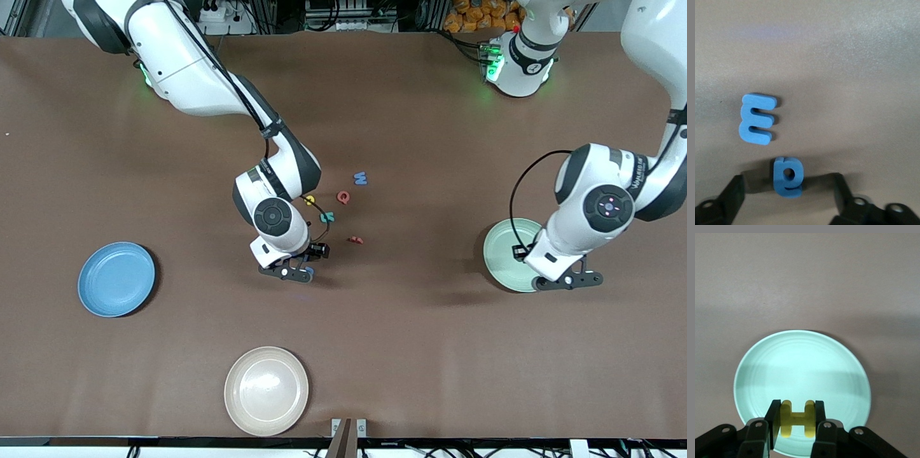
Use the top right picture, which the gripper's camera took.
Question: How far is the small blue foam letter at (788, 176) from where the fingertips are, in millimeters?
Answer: approximately 20mm

